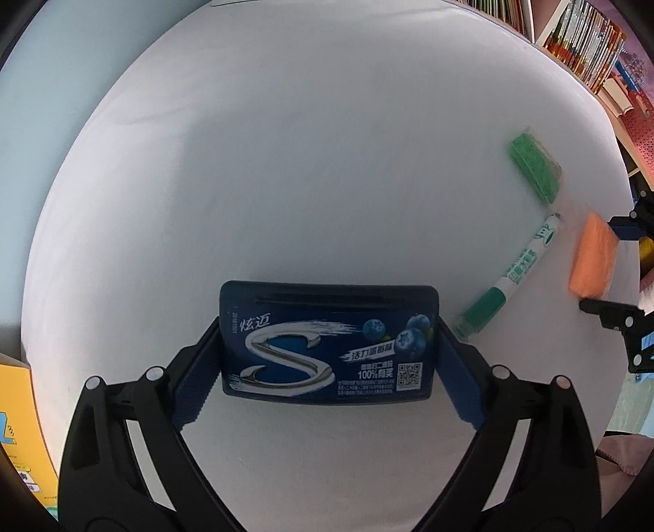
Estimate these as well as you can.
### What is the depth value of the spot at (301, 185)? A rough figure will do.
About 0.13m from the camera.

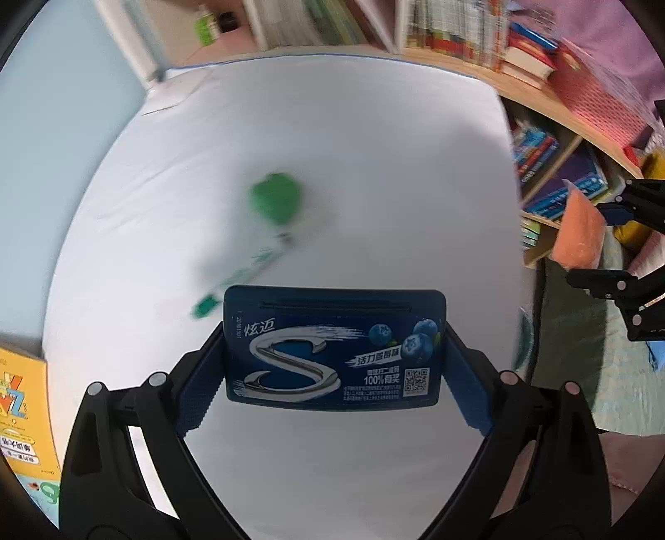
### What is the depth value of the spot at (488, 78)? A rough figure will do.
About 0.31m from the camera.

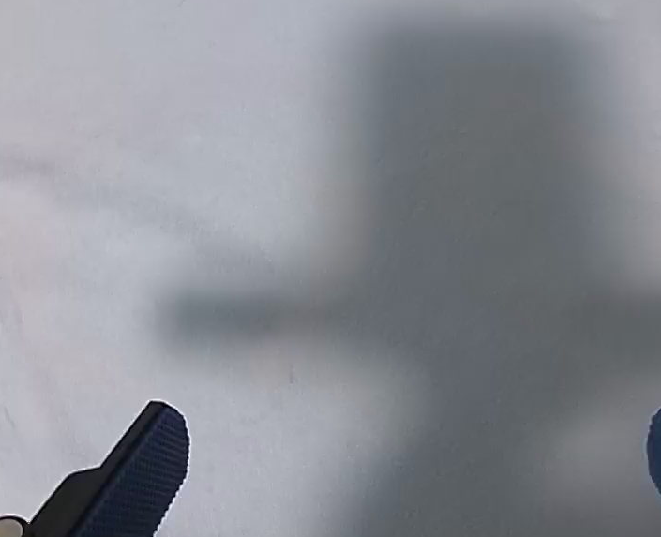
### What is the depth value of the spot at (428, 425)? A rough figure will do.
About 0.17m from the camera.

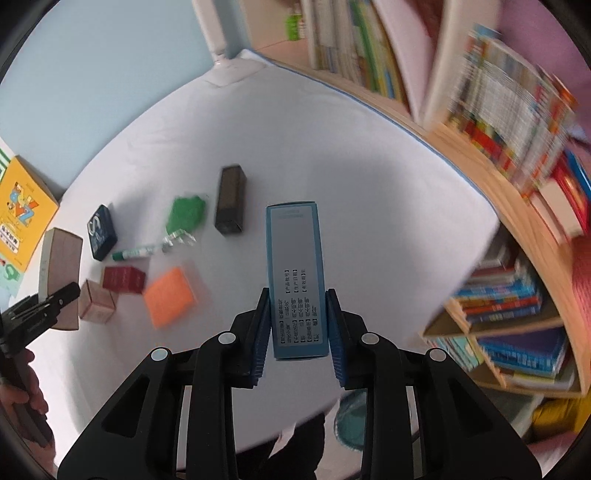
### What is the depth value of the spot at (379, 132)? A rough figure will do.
About 0.27m from the camera.

